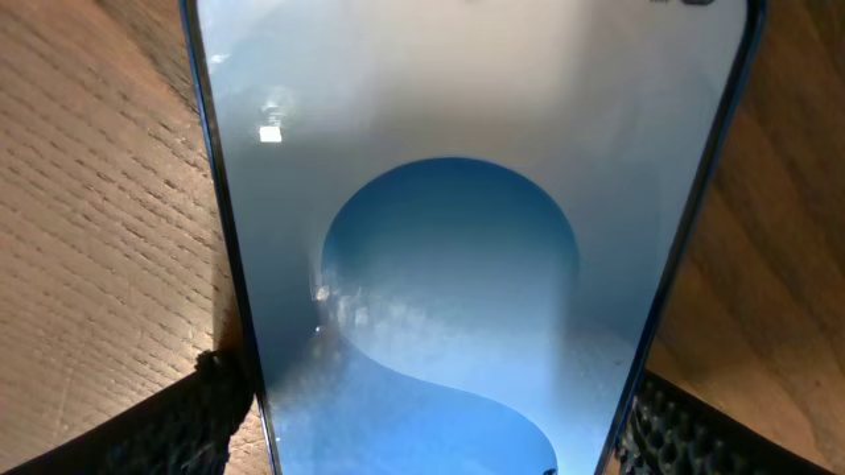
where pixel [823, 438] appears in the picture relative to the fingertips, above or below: below
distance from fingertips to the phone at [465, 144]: 6 centimeters
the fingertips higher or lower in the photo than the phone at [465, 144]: lower
